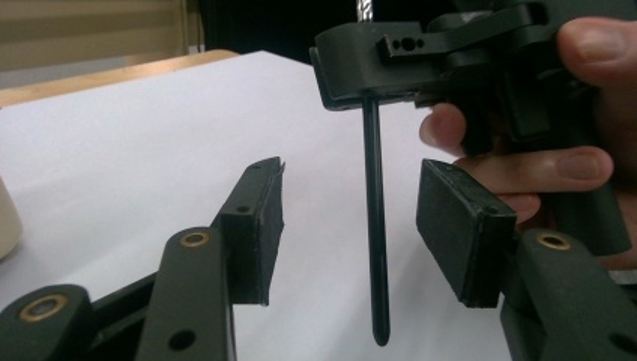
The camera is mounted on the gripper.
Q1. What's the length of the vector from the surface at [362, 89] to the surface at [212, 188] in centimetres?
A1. 18.5

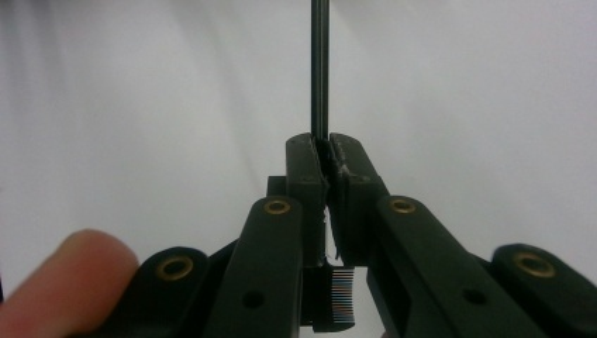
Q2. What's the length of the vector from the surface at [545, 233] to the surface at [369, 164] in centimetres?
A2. 15.9

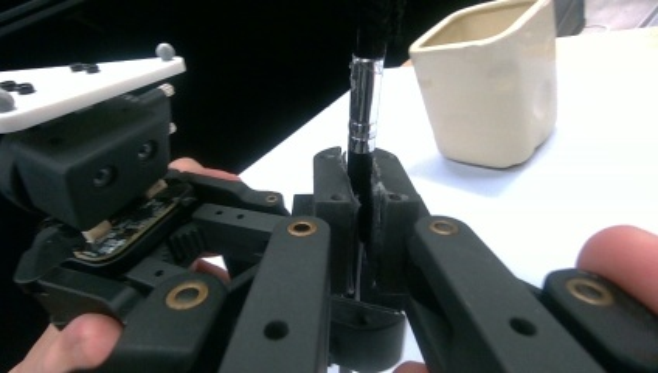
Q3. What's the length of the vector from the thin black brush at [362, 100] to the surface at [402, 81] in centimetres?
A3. 45.1

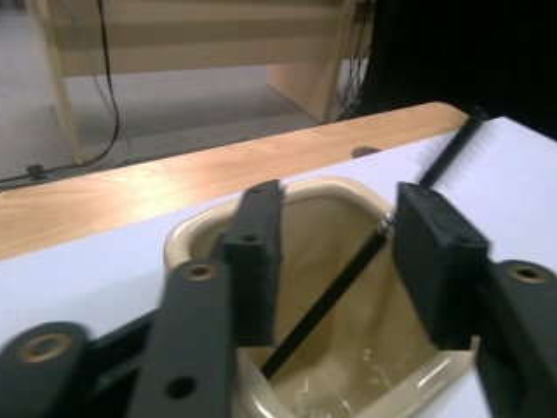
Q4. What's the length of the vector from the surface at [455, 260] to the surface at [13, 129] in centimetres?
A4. 201.5

